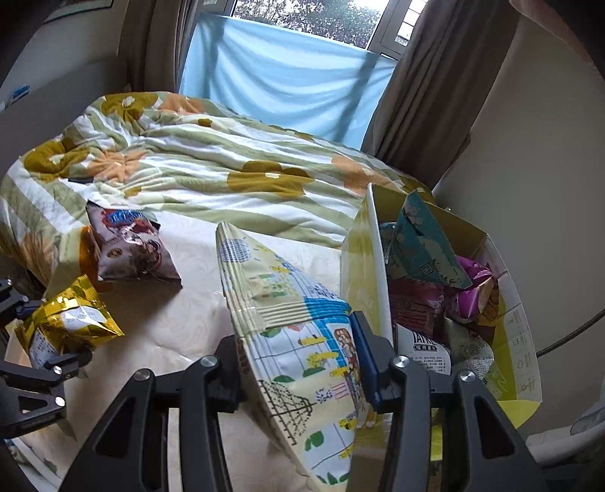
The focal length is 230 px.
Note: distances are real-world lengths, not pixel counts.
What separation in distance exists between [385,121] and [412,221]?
1112 mm

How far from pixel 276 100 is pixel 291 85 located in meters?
0.133

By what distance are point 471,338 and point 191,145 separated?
951mm

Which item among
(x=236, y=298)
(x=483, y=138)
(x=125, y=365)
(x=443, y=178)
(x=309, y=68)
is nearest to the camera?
(x=236, y=298)

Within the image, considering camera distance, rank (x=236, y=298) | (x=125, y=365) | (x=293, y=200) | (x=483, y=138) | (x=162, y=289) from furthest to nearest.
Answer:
(x=483, y=138), (x=293, y=200), (x=162, y=289), (x=125, y=365), (x=236, y=298)

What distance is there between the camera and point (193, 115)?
0.806 metres

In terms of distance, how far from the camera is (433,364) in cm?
17.0

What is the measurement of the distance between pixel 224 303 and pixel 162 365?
3.99 inches

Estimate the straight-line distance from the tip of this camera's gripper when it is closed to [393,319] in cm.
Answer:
13.1

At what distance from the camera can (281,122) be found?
1231 mm

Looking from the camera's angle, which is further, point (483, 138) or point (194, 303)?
point (483, 138)

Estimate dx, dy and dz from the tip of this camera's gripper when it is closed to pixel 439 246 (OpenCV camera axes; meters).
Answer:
(0.133, -0.048, 0.072)

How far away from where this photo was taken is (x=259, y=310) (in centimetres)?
8.1

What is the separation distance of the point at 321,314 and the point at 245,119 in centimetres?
112.7

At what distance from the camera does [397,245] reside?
225mm

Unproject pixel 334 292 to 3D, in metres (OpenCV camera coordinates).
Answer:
(0.041, 0.044, 0.298)

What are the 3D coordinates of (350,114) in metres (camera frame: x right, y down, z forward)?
(0.281, -0.857, 1.179)

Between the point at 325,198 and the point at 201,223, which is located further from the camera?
the point at 325,198

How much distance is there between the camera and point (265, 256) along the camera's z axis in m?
0.101

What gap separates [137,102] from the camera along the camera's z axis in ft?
2.238

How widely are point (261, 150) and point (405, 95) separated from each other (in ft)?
2.673

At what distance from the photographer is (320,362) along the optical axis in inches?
2.94

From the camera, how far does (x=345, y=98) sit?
1107 millimetres

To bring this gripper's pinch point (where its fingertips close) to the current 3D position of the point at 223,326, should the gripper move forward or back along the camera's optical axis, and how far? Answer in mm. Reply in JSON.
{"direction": "forward", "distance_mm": 105}

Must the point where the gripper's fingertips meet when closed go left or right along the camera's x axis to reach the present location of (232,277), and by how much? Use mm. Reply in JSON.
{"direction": "left", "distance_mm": 29}

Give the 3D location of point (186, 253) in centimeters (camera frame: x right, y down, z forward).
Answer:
(-15.2, -0.6, 27.4)
